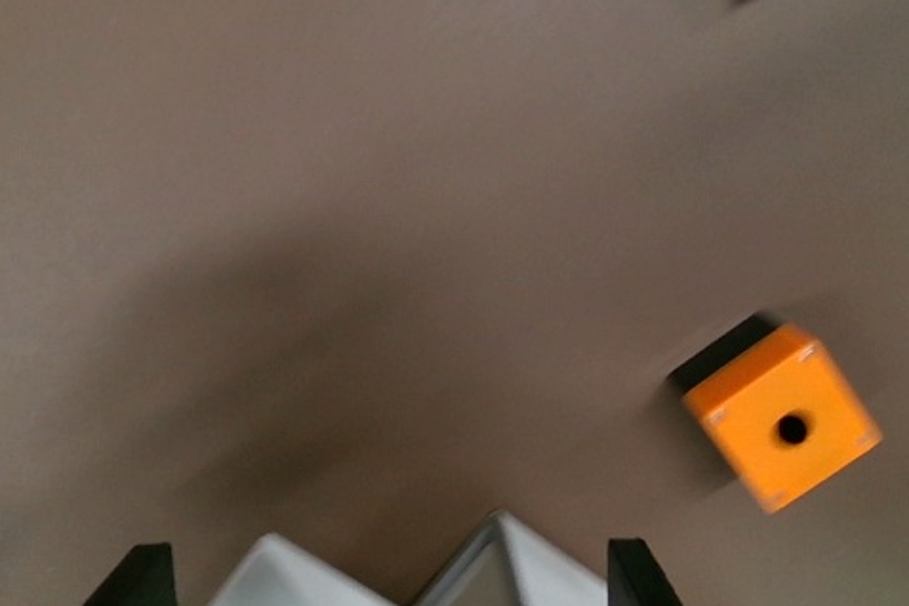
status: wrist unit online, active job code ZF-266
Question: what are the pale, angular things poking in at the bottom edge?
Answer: probably the gripper's fingers

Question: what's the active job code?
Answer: ZF-266

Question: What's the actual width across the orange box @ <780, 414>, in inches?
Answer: Roughly 3.1 inches.

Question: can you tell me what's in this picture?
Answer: an orange and black box with a round hole sits on a plain brownish surface, with pale and dark gripper parts along the bottom edge.

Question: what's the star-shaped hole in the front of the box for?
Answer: the hole is round, not star-shaped

